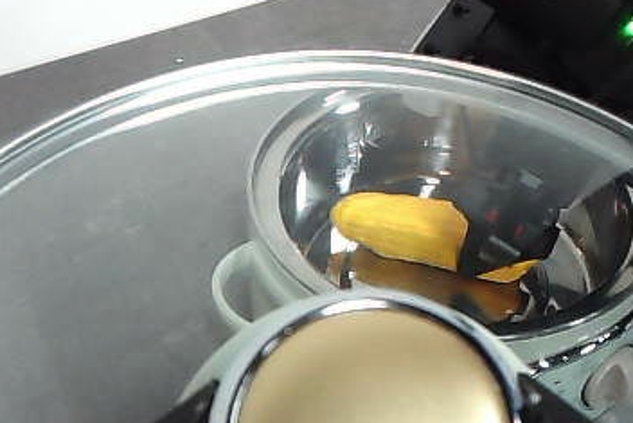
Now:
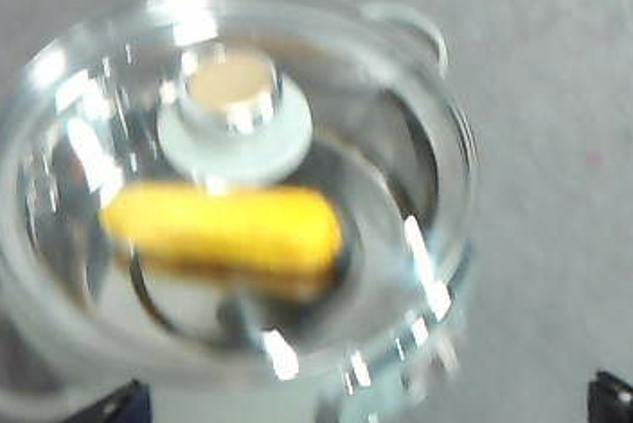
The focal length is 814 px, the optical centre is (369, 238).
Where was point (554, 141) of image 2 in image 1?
out of view
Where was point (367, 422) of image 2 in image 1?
out of view
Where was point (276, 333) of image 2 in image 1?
hidden
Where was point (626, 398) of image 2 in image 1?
on the gripper
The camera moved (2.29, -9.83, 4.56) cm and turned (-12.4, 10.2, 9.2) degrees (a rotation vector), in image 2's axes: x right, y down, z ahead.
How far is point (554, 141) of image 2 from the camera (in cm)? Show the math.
Same point in image 1: out of view, so can't triangulate
Depth by eye ≈ 60.0 cm
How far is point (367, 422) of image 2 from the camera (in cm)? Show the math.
Same point in image 1: out of view, so can't triangulate
Depth by eye ≈ 41.6 cm
